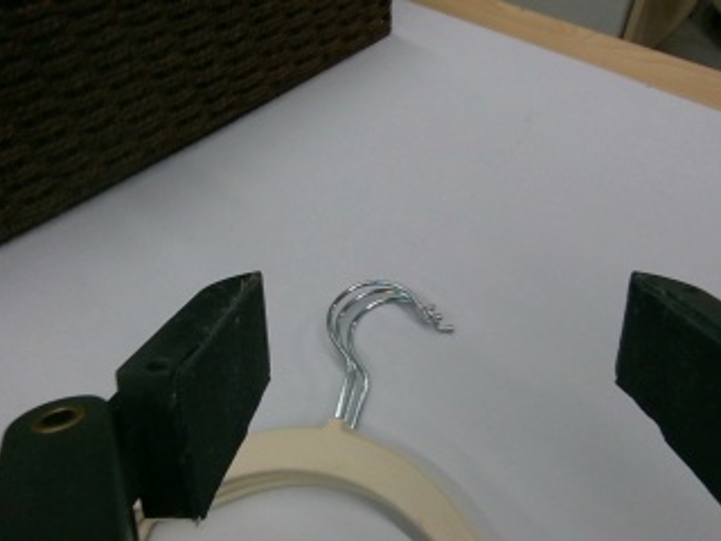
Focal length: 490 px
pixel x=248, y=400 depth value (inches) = 3.5
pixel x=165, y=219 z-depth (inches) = 12.5
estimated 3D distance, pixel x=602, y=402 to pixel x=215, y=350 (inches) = 7.8
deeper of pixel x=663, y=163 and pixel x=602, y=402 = pixel x=663, y=163
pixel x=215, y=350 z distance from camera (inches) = 3.0
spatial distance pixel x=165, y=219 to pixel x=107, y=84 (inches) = 3.3
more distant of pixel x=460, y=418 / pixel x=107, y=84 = pixel x=107, y=84
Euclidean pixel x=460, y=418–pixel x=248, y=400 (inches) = 6.0
